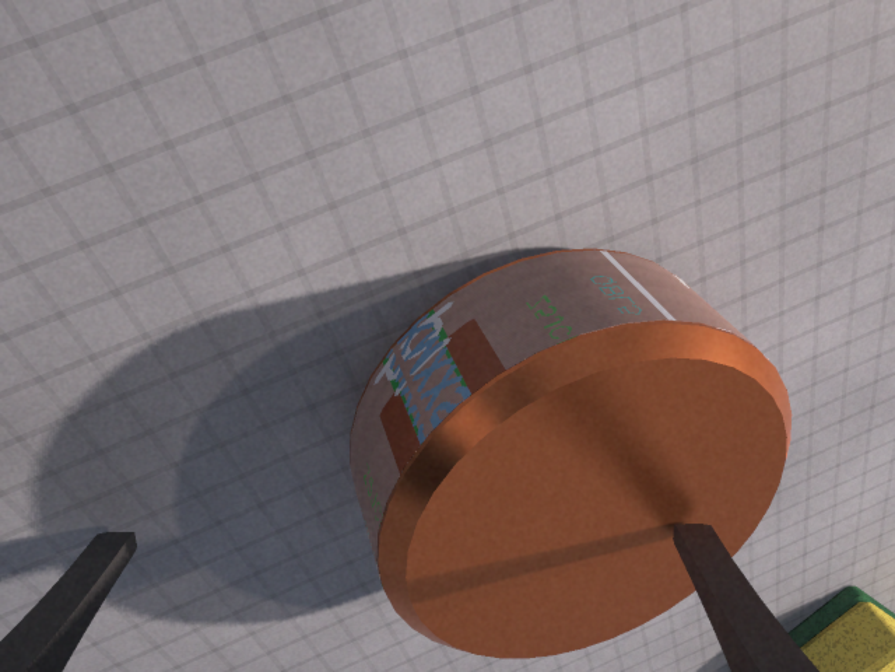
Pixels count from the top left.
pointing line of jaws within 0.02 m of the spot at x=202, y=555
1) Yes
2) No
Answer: 2
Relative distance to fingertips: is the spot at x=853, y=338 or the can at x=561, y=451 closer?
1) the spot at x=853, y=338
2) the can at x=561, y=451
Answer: 2
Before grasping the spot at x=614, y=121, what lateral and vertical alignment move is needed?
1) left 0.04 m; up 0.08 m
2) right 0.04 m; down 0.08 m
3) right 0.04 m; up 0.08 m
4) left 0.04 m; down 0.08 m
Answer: 3
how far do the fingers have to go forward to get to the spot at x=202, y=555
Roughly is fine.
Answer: 0.01 m
